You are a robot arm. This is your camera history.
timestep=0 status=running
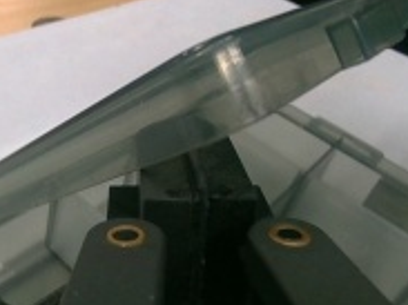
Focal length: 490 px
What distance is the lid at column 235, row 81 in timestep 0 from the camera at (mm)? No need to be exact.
Approximately 80 millimetres.
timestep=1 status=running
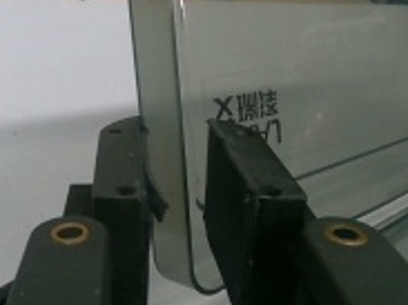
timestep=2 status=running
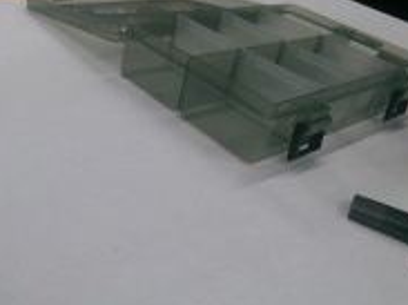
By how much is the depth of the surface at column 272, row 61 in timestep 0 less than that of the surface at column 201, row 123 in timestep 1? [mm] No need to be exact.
51 millimetres.
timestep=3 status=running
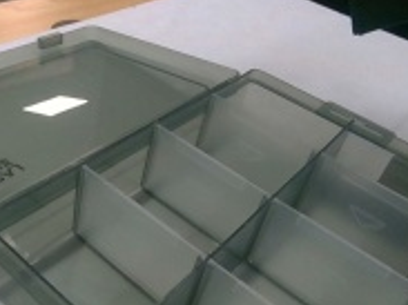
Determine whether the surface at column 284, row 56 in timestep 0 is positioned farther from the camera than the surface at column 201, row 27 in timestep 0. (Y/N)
N.
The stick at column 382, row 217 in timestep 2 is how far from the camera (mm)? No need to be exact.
Approximately 260 millimetres.
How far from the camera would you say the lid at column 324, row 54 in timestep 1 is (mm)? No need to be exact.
Approximately 186 millimetres.
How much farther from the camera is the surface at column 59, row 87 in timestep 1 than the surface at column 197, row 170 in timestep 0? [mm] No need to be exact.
91 millimetres.
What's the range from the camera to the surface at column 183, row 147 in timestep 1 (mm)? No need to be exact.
Approximately 107 millimetres.
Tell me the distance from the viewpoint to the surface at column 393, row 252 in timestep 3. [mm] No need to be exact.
Approximately 238 millimetres.
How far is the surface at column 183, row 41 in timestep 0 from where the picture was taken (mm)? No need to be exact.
Approximately 408 millimetres.
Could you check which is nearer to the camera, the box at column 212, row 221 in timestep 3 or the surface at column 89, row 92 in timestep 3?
The box at column 212, row 221 in timestep 3.
